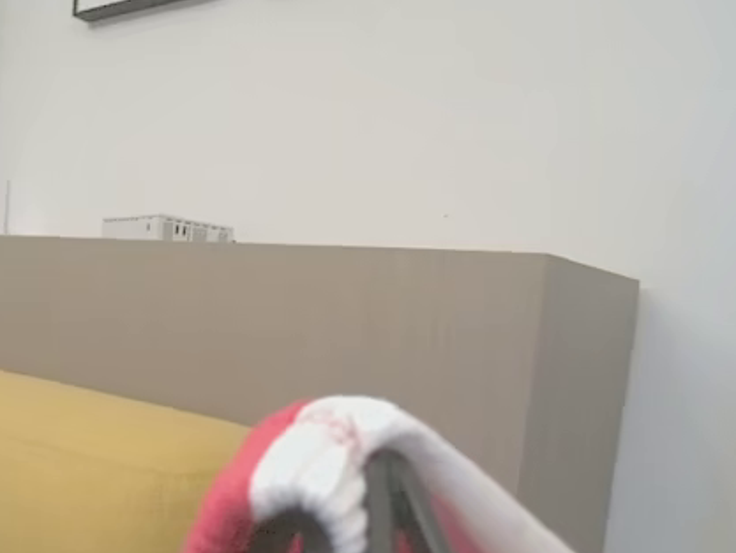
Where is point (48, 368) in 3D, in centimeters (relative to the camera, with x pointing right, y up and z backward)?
(-50.4, -14.5, -134.3)

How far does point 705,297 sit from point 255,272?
0.541 metres

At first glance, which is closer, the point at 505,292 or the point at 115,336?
the point at 505,292

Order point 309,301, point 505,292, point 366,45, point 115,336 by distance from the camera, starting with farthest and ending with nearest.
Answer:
point 366,45, point 115,336, point 309,301, point 505,292

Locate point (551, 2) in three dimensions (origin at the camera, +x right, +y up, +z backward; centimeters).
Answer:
(24.4, 36.1, -121.9)

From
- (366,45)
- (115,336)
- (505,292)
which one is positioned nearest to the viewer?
(505,292)

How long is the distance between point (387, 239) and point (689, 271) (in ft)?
1.478

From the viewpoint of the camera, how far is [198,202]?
5.227 feet

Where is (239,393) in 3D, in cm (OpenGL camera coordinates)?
(-16.3, -14.8, -108.3)

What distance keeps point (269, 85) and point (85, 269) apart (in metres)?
0.460

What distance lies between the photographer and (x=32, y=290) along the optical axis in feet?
4.571

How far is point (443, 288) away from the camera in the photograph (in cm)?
92.4

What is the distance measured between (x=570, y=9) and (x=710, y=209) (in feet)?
1.113

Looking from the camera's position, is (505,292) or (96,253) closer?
(505,292)

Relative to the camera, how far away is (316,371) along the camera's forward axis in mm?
1011

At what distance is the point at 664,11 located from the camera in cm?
112.2

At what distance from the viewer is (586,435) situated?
96.7 centimetres

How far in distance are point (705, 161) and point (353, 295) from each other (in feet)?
1.471

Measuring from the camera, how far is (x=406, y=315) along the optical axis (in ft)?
3.108

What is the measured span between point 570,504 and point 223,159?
0.912 meters

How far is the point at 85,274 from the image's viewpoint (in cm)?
130.6

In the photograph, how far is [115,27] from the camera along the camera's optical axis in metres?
1.819
